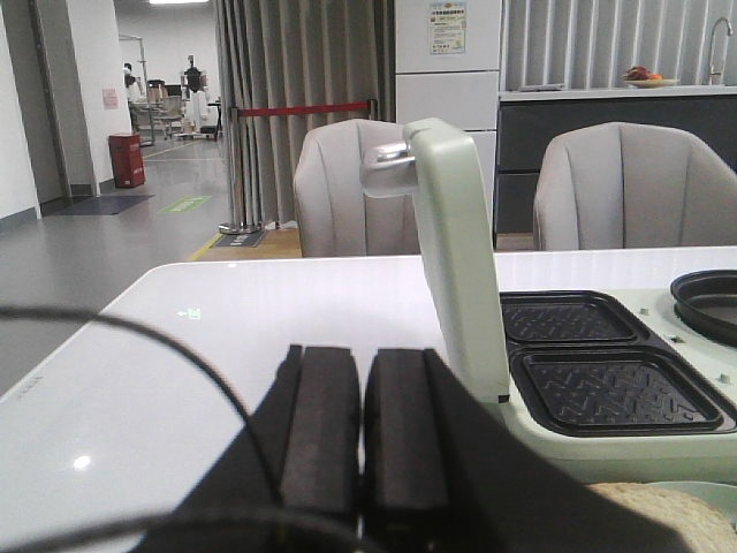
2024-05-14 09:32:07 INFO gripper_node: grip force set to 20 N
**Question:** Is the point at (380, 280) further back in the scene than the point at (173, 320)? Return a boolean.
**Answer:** true

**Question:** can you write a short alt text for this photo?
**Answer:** a robot gripper reaches over a white table with a pale green appliance standing open on it.

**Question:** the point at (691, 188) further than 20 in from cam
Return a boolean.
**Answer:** true

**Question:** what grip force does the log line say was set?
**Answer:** 20 N

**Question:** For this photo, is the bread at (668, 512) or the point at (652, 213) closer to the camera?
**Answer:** bread at (668, 512)

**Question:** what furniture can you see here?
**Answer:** a white table and two padded chairs

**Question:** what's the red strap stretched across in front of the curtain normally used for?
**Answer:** it's a barrier belt, used to block off an area or guide where people walk.

